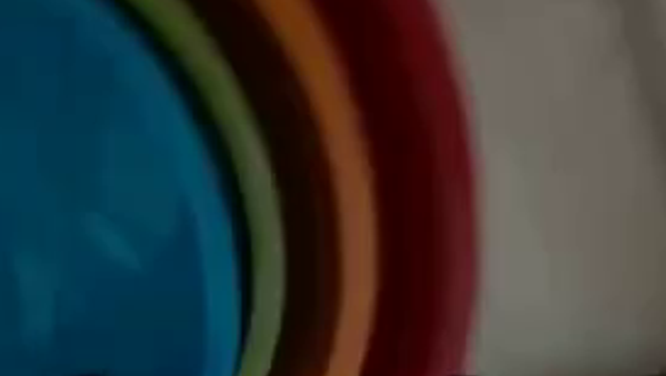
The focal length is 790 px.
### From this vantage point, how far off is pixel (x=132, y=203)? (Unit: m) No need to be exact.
0.20 meters

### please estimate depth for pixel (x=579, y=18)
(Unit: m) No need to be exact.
0.25 meters

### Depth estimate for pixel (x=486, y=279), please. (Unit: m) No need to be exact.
0.28 meters

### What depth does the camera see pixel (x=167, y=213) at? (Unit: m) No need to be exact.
0.19 meters

